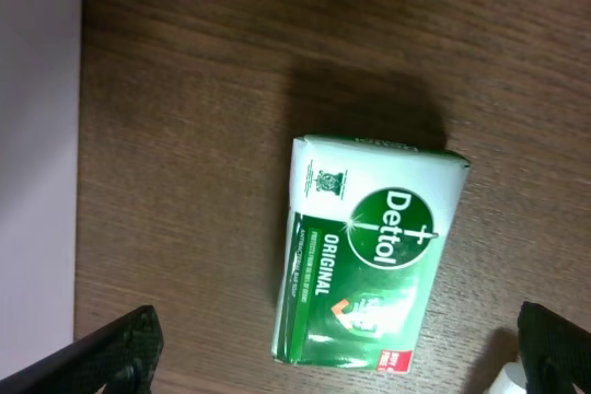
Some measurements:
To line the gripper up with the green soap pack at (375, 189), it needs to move 1.4 cm to the right.
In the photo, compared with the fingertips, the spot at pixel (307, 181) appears higher.
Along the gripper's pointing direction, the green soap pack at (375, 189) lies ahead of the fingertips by 3.1 cm.
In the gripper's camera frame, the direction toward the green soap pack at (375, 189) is up.
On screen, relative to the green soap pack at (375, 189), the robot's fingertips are lower.
